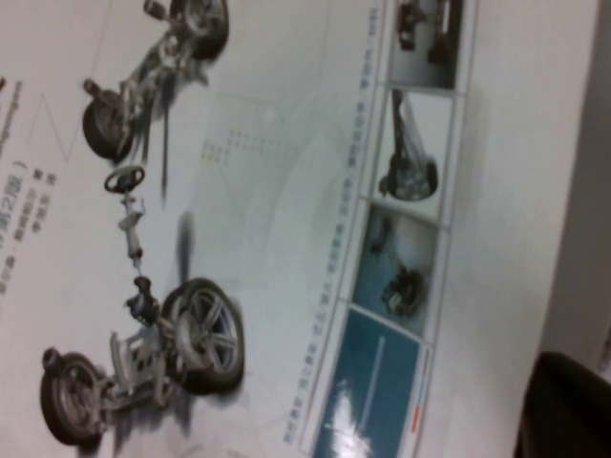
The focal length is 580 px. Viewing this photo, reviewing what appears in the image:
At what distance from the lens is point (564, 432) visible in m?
0.09

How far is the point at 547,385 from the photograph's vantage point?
3.92 inches

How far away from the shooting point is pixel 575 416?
0.09m

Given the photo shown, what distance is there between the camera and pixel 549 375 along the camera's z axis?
4.08 inches

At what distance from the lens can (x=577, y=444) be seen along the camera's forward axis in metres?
0.08

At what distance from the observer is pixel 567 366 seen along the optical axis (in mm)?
106
